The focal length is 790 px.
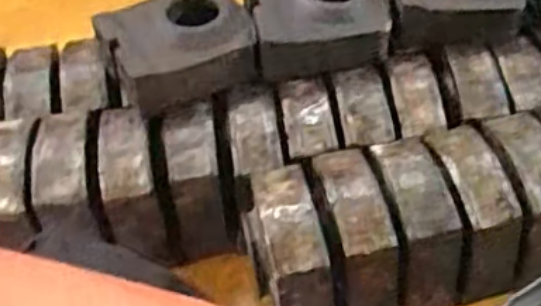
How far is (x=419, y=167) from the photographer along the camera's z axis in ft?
3.13

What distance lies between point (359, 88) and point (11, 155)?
0.46 m

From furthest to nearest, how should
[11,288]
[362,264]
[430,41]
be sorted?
[430,41]
[362,264]
[11,288]

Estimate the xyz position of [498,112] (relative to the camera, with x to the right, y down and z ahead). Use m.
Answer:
(0.299, -0.054, 1.021)

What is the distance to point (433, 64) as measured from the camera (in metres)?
1.12

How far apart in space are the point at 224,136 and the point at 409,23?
0.30 metres

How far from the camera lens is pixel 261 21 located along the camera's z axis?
1.09 meters

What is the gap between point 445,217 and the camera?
909 millimetres

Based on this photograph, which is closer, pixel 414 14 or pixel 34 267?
pixel 34 267

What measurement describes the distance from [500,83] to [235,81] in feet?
1.20

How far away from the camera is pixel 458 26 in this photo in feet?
3.63

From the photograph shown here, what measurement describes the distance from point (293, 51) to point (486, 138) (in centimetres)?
28.2

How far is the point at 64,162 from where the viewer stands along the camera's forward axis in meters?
1.04

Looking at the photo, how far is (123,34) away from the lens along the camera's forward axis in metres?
1.08

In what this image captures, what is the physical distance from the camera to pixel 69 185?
3.377ft

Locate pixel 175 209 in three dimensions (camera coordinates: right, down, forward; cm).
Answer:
(-11.7, 7.0, 100.3)

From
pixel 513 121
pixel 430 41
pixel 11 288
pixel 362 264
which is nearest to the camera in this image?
pixel 11 288

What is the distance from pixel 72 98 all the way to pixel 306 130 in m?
0.35

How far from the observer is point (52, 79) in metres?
1.18

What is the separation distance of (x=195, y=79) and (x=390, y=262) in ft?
1.19

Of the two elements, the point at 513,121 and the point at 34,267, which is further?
the point at 513,121

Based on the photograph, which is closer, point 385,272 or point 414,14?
point 385,272

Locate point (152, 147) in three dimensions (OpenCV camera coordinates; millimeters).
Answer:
(-152, -8, 1052)
